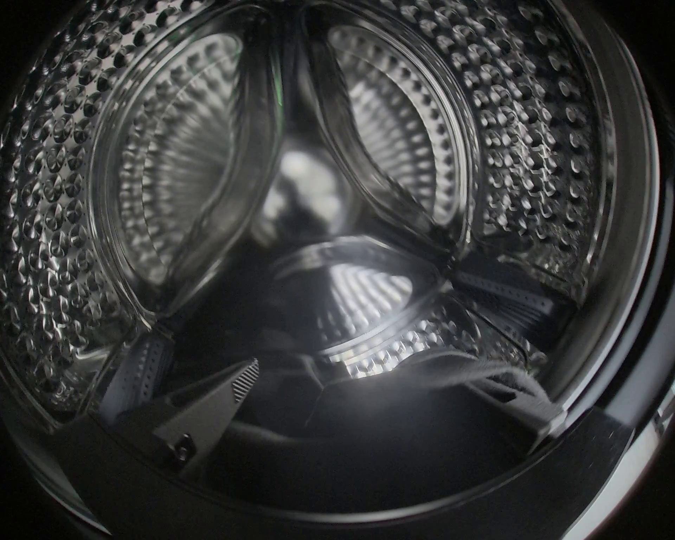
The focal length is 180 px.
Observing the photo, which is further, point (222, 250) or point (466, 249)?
point (466, 249)

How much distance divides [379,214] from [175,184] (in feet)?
0.65

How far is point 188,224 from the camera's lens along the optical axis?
0.14 m

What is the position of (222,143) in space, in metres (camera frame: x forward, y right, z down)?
(0.120, -0.096, -0.106)

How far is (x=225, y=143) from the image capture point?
0.12 meters

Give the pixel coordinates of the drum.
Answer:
[534, 140]

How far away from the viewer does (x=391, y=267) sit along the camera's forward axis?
22.7cm

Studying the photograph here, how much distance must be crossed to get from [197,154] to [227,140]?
3.0 cm

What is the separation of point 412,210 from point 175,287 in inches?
11.37

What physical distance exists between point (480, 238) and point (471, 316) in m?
0.12

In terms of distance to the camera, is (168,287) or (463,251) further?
(463,251)

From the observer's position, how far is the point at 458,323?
0.758ft

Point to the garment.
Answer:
(435, 401)

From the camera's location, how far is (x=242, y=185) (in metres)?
0.13

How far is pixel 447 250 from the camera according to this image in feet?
0.84

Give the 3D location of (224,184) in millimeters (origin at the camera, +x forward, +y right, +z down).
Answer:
(130, -93, -71)

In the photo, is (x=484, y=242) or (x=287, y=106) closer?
(x=287, y=106)

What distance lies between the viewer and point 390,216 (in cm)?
19.2

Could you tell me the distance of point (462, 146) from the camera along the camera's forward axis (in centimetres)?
20.8
